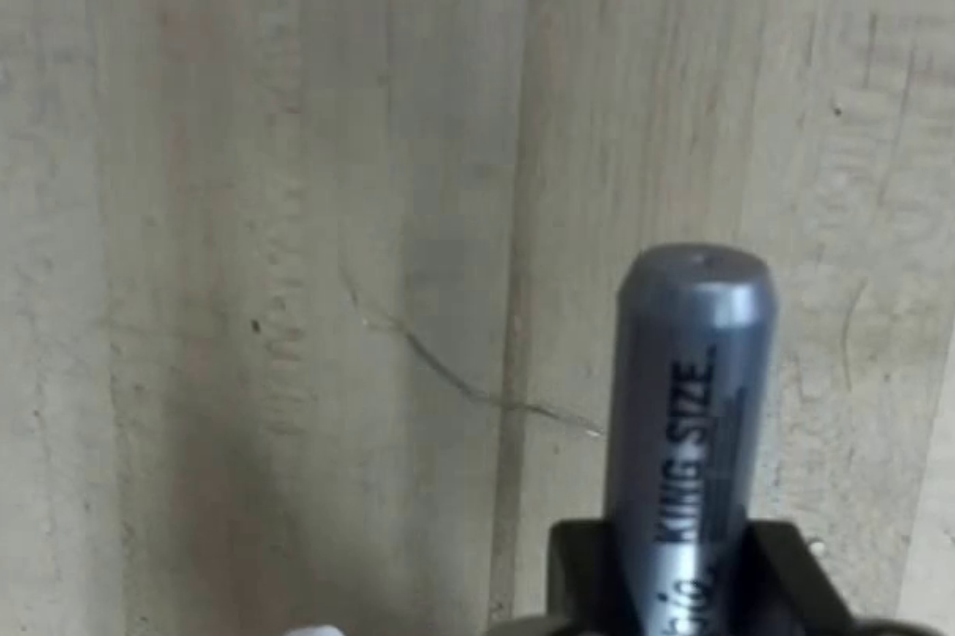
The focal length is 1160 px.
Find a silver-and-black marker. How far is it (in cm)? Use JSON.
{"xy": [698, 308], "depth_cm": 14.6}
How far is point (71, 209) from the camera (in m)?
0.259
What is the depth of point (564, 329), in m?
0.252
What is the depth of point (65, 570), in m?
0.292
